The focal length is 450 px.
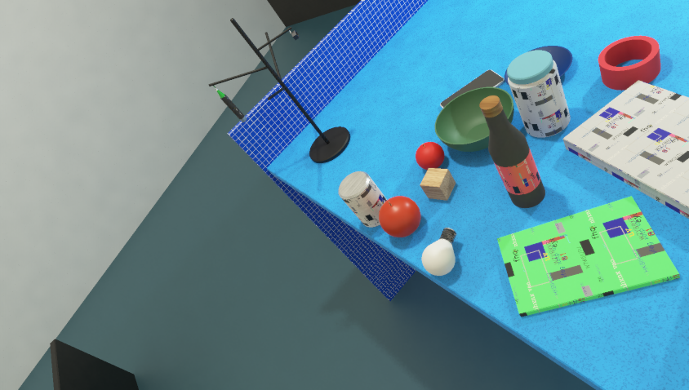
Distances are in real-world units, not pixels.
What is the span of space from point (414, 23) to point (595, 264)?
1036mm

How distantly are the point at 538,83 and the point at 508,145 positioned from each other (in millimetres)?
165

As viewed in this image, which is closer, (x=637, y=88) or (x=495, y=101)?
(x=495, y=101)

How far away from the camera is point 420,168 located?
1011 mm

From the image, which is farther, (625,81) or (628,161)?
(625,81)

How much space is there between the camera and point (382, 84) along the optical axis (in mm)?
1319

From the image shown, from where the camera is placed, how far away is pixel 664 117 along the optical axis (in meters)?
0.739

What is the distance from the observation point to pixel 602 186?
0.752 m

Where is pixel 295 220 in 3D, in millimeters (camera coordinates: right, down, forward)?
(-284, 148, 2591)

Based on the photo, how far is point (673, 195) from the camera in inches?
25.70

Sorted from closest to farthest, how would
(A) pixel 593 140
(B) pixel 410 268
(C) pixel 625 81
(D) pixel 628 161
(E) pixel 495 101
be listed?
(E) pixel 495 101 → (D) pixel 628 161 → (A) pixel 593 140 → (C) pixel 625 81 → (B) pixel 410 268

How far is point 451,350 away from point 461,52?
1.043 m

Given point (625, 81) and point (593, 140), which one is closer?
point (593, 140)

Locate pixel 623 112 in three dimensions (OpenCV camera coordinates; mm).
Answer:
(490, -146, 787)

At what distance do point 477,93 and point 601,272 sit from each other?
0.478 meters

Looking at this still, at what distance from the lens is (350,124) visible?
4.180 ft

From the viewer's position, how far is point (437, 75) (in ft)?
3.945

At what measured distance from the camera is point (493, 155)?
730 mm

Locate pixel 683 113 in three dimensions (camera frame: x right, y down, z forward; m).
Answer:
(0.549, -0.132, 0.725)

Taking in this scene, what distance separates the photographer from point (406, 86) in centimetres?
124.6

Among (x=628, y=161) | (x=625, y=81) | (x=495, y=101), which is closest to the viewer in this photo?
(x=495, y=101)

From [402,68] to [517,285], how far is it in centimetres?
80.4

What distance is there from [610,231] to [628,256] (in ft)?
0.166
